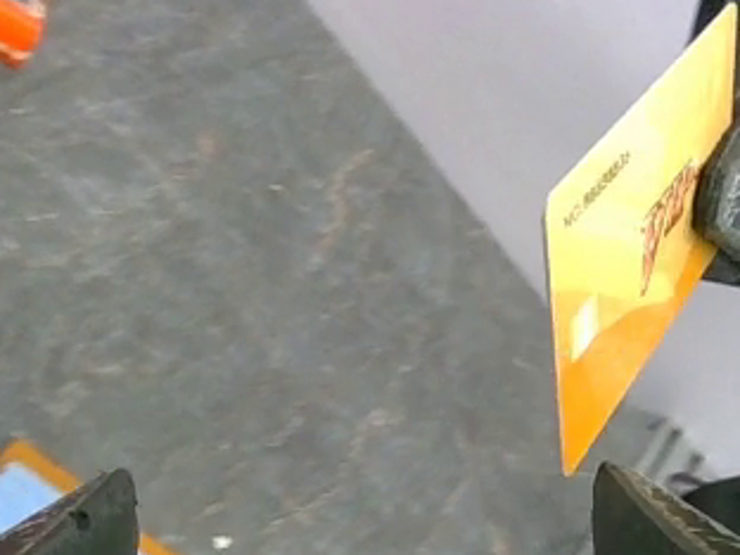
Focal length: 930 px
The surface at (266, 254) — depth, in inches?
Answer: 23.6 in.
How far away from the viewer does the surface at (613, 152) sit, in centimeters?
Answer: 15.2 cm.
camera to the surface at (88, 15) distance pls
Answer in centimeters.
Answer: 62.9 cm.
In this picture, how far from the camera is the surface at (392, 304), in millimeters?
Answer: 661 mm.
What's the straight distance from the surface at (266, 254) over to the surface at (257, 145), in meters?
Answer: 0.106 m.
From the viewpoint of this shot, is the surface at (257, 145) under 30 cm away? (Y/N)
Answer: N.
